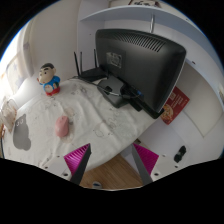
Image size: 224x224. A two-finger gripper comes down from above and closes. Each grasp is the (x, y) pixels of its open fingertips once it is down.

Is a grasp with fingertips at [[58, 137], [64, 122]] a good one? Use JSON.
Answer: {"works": false, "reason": "finger_hits_object"}

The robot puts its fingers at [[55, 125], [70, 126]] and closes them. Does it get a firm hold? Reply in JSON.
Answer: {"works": true}

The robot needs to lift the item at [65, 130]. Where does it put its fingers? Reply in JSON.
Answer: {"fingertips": [[54, 128], [70, 127]]}

